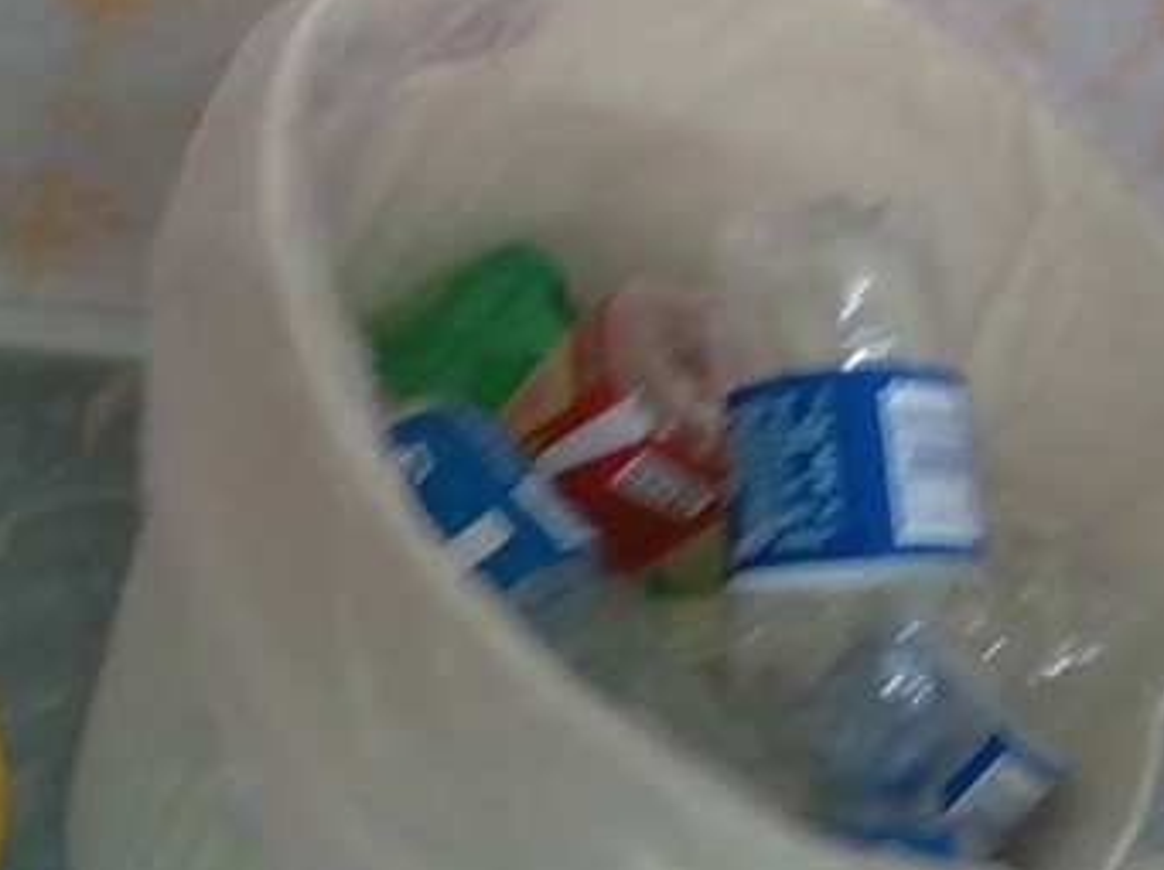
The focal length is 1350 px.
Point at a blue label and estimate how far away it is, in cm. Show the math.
Pixel: (844, 458)
Edge pixels: (731, 477), (972, 457)
Apparent size = sqrt((972 - 731)^2 + (477 - 457)^2) = 242 px
Actual size ≈ 5.2 cm
Depth = focal length * actual size / apparent size = 1350 * 5.2 / 242 = 29.0 cm
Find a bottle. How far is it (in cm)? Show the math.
Pixel: (861, 605)
Edge pixels: (731, 567), (980, 508)
Apparent size = sqrt((980 - 731)^2 + (567 - 508)^2) = 256 px
Actual size ≈ 5.5 cm
Depth = focal length * actual size / apparent size = 1350 * 5.5 / 256 = 29.0 cm
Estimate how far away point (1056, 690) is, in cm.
31.9
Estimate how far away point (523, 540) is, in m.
0.284
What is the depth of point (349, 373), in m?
0.212
